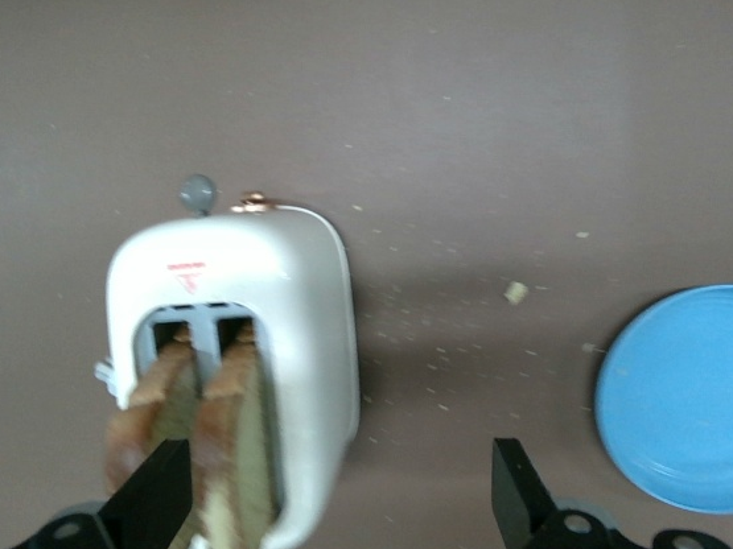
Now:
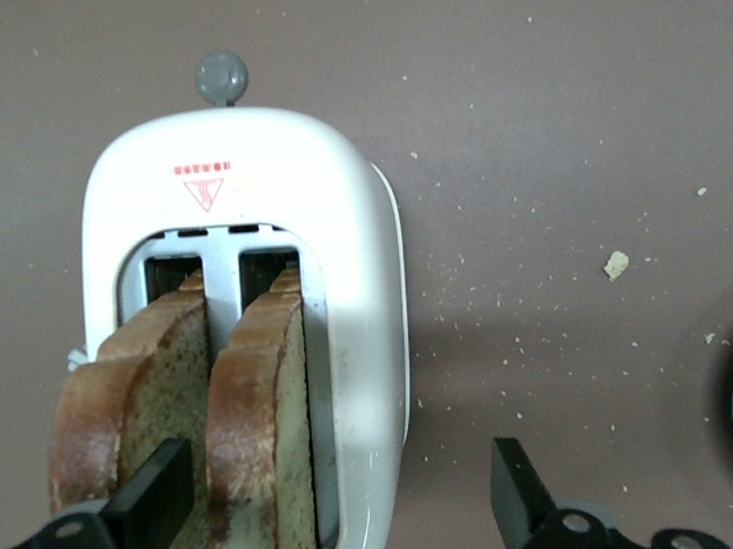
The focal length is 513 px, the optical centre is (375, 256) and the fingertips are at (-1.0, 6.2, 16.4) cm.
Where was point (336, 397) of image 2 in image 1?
[284, 416]
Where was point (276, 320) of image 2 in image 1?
[238, 373]
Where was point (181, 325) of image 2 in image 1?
[179, 375]
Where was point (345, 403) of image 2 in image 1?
[290, 419]
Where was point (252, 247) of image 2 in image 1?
[223, 315]
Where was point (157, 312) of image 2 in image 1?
[163, 366]
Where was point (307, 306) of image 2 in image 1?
[262, 356]
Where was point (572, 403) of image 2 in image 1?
[483, 397]
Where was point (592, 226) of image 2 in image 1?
[497, 262]
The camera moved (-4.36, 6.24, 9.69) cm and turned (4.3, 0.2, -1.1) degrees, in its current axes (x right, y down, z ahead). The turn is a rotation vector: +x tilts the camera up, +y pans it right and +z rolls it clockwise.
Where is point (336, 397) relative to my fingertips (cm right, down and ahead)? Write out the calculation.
Match in image 1: (284, 416)
Lens distortion: small
With the camera's turn undone = (284, 416) rotated by (-4.3, -0.2, 1.1) degrees = (276, 458)
Disparity in y = 458 - 397 = 61 px
Pixels from centre = 458 - 256 = 202 px
Depth = (focal length × move down - pixels from centre × move ahead) / disparity = (513 × 6.24 - 202 × 9.69) / 61 = (3201.12 - 1957.38) / 61 = 1243.74 / 61 = 20.4 cm
Right of the camera = (x - centre x) × depth / focal length = (336 - 375) × 20.4 / 513 = -1.6 cm
Down from the camera = (y - centre y) × depth / focal length = (397 - 256) × 20.4 / 513 = 5.6 cm
Offset = (right, down, depth) - fingertips = (-1.6, 5.6, 20.4) - (-1.0, 6.2, 16.4) = (-0.6, -0.6, 4.0) cm
Between the fingers? no
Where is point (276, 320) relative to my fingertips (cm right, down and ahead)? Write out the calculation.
Match in image 1: (238, 373)
Lens distortion: small
With the camera's turn undone = (238, 373) rotated by (-4.3, -0.2, 1.1) degrees = (231, 412)
Disparity in y = 412 - 320 = 92 px
Pixels from centre = 412 - 256 = 156 px
Depth = (focal length × move down - pixels from centre × move ahead) / disparity = (513 × 6.24 - 156 × 9.69) / 92 = (3201.12 - 1511.64) / 92 = 1689.48 / 92 = 18.4 cm
Right of the camera = (x - centre x) × depth / focal length = (276 - 375) × 18.4 / 513 = -3.6 cm
Down from the camera = (y - centre y) × depth / focal length = (320 - 256) × 18.4 / 513 = 2.3 cm
Offset = (right, down, depth) - fingertips = (-3.6, 2.3, 18.4) - (-1.0, 6.2, 16.4) = (-2.6, -3.9, 2.0) cm
Between the fingers? no
